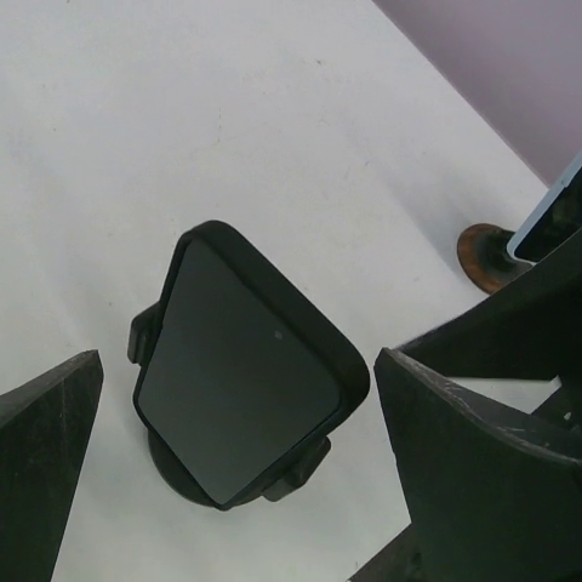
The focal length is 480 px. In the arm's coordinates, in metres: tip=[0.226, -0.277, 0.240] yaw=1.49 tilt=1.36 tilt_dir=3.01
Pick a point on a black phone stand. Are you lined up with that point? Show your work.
Black phone stand: pixel (304, 466)
Spot straight below the gripper: (211, 390)
Offset right in the picture ≈ 0.042 m
Offset up in the picture ≈ -0.027 m
Picture right, in the arm's axes = (cos(yaw), sin(yaw)) = (cos(1.49), sin(1.49)) = (0.081, 0.997)
Picture up, in the arm's axes = (-sin(yaw), cos(yaw)) = (-0.997, 0.081)
Move = offset right · picture right + offset up · picture up = 0.042 · (0.081, 0.997) + (-0.027) · (-0.997, 0.081) = (0.030, 0.040) m
Target = tip + move = (0.226, -0.277) + (0.030, 0.040) = (0.256, -0.237) m
Distance to move = √(0.030² + 0.040²) = 0.050 m
Lined up (within 0.02 m)? 0.050 ≥ 0.02, so no
